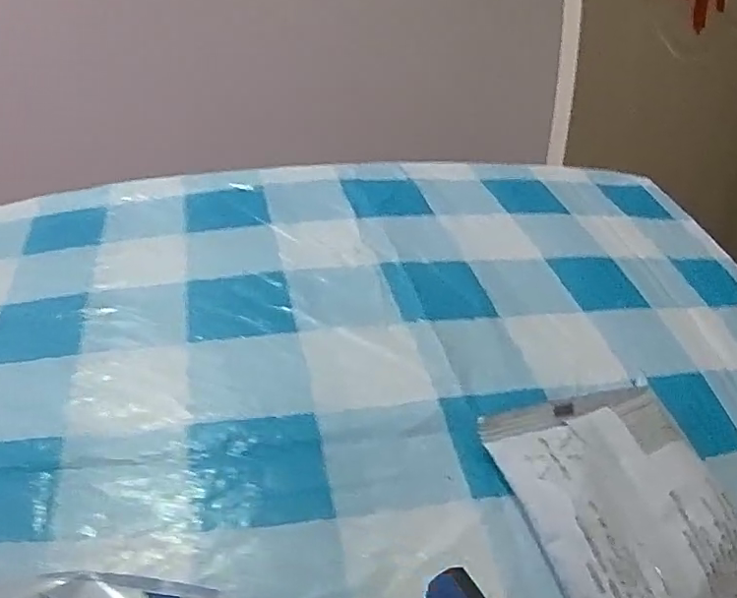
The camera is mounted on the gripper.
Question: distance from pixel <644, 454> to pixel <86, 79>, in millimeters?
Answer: Approx. 1394 mm.

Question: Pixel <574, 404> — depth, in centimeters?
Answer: Approx. 25.9 cm.

